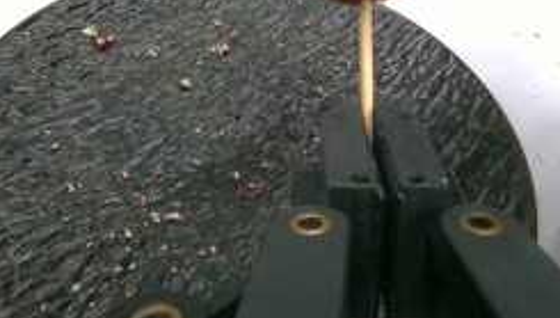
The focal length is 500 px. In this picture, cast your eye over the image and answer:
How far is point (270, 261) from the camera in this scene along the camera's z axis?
0.215 ft

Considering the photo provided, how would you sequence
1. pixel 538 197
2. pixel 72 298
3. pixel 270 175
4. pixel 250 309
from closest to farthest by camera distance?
pixel 250 309 < pixel 72 298 < pixel 270 175 < pixel 538 197

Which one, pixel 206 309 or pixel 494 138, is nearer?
pixel 206 309

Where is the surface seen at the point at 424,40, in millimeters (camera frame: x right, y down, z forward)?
(71, -58, 235)

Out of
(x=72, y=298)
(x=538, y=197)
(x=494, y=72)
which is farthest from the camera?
(x=494, y=72)

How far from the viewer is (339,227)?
72 millimetres

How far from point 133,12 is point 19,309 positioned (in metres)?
0.135

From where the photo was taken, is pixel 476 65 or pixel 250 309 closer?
pixel 250 309

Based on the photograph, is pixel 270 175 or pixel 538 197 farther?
pixel 538 197

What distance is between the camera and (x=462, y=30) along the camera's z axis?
286 mm

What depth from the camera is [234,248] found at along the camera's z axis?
0.165 m

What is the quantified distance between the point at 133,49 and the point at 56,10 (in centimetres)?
3.4

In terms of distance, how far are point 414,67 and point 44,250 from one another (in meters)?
0.167

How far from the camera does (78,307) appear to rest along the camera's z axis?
0.457 ft

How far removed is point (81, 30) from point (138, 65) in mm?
27

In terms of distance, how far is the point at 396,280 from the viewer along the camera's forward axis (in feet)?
0.262

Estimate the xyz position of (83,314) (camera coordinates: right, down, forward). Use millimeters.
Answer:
(-51, 41, 138)

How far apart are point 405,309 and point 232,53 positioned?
165mm

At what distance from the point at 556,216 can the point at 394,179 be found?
0.531ft

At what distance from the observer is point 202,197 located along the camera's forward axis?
176mm

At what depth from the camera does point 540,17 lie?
1.020 feet

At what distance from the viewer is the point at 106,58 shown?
0.669 ft

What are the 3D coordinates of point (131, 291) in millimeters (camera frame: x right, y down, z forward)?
(-42, 37, 148)
